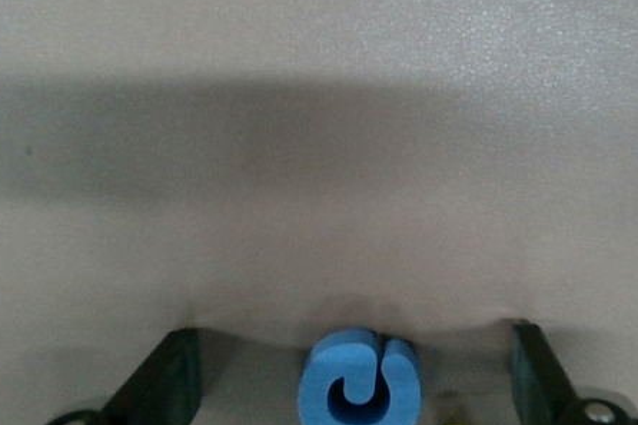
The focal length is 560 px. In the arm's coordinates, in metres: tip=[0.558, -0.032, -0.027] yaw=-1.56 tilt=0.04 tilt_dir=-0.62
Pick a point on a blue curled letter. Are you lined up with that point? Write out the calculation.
Blue curled letter: pixel (359, 391)
Spot straight below the gripper: (357, 336)
Error right in the image ≈ 0.001 m
Error up in the image ≈ -0.004 m
Image right, in the arm's axes = (cos(yaw), sin(yaw)) = (cos(-1.56), sin(-1.56)) = (0.011, -1.000)
Image up, in the arm's axes = (-sin(yaw), cos(yaw)) = (1.000, 0.011)
Move = error right × image right + error up × image up = 0.001 × (0.011, -1.000) + (-0.004) × (1.000, 0.011) = (-0.004, -0.001) m
Goal = tip + move = (0.558, -0.032) + (-0.004, -0.001) = (0.554, -0.033) m
Distance to move = √((-0.004)² + (-0.001)²) = 0.004 m
Lined up (within 0.02 m)? 0.004 < 0.02, so yes
